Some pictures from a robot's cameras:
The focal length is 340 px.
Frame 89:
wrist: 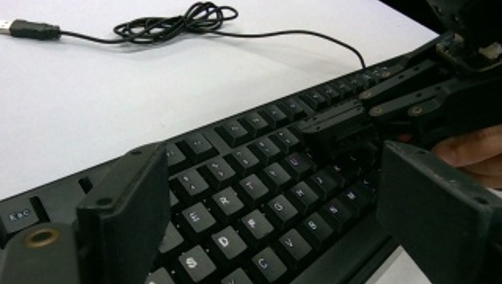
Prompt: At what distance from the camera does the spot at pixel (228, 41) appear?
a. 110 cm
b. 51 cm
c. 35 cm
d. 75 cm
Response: c. 35 cm

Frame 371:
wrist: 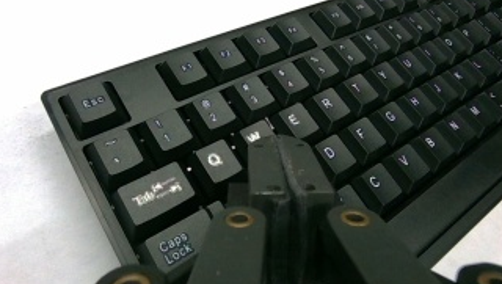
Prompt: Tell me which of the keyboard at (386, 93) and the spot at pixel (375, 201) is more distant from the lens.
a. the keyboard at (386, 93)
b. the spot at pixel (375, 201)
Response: a. the keyboard at (386, 93)

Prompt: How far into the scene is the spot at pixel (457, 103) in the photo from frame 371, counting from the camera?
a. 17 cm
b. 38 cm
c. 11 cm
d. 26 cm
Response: a. 17 cm

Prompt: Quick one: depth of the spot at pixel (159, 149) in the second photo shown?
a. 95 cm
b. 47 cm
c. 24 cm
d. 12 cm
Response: d. 12 cm

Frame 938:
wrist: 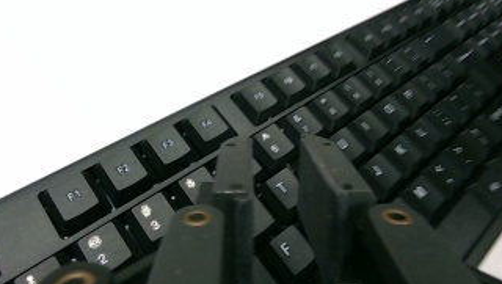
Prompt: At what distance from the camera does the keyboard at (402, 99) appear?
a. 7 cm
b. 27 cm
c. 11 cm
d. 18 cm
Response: d. 18 cm

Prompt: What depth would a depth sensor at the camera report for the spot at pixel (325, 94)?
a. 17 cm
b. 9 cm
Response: a. 17 cm

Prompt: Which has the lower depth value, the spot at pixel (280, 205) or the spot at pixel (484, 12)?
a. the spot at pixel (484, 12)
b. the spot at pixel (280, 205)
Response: b. the spot at pixel (280, 205)

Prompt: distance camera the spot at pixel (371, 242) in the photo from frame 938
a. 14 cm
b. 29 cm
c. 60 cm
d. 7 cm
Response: d. 7 cm

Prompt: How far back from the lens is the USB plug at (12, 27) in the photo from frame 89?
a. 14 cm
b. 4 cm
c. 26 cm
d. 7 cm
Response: c. 26 cm

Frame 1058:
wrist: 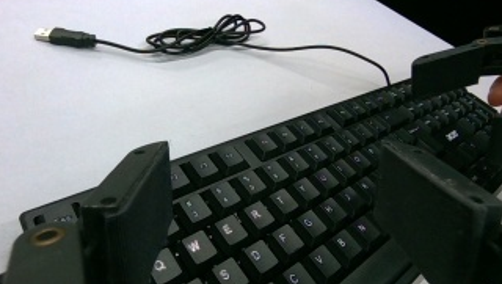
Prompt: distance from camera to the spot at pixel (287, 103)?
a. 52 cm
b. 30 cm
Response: b. 30 cm

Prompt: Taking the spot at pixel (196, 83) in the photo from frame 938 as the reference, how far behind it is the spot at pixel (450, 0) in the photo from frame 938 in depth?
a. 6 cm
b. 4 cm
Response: a. 6 cm

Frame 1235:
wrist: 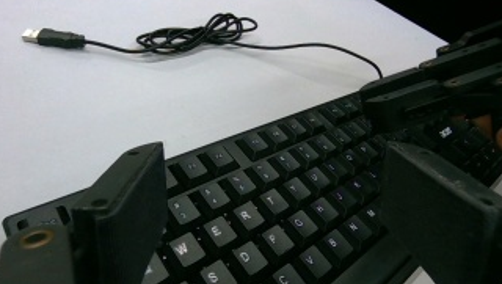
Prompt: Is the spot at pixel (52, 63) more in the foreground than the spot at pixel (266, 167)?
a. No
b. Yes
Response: a. No

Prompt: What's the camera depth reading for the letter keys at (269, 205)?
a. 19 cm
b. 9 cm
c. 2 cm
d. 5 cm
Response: a. 19 cm

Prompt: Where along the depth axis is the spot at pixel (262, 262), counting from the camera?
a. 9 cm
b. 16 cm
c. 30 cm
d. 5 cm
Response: b. 16 cm

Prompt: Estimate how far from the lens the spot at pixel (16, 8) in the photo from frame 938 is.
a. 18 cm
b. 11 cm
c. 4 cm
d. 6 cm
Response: a. 18 cm

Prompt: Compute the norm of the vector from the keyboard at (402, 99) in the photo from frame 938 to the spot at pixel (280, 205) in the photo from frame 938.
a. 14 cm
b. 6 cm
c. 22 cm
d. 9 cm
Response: d. 9 cm

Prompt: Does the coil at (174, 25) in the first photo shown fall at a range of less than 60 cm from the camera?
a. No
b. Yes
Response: b. Yes

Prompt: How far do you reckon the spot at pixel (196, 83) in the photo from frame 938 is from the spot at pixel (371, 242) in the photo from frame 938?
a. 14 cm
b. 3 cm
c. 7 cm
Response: a. 14 cm

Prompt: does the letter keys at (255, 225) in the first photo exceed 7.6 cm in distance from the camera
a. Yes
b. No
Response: a. Yes

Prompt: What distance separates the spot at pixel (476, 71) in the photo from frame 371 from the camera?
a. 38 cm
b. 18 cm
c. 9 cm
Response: b. 18 cm

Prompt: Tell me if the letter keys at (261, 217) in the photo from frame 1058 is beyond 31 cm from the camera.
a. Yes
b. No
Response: b. No

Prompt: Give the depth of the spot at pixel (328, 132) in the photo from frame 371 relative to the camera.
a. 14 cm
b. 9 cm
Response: a. 14 cm

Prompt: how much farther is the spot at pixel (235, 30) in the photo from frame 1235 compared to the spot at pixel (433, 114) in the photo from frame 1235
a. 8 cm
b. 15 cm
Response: b. 15 cm

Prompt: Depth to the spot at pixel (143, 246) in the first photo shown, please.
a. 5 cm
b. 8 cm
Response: b. 8 cm

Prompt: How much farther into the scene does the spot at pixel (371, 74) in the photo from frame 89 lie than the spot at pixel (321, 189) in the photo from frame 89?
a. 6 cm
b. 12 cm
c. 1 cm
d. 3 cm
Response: b. 12 cm

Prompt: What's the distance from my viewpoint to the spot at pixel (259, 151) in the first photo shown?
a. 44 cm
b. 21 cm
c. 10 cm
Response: b. 21 cm

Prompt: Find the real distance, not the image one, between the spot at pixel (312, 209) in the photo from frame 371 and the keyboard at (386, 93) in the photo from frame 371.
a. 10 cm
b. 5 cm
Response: a. 10 cm

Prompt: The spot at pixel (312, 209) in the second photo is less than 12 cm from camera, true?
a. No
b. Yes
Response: b. Yes

